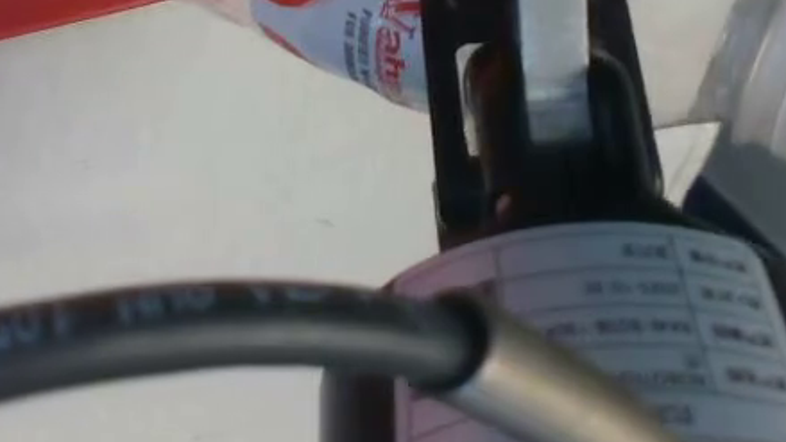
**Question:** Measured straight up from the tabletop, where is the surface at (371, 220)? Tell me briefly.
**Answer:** Relative to the tabletop, the height of the surface at (371, 220) is 0.0 in.

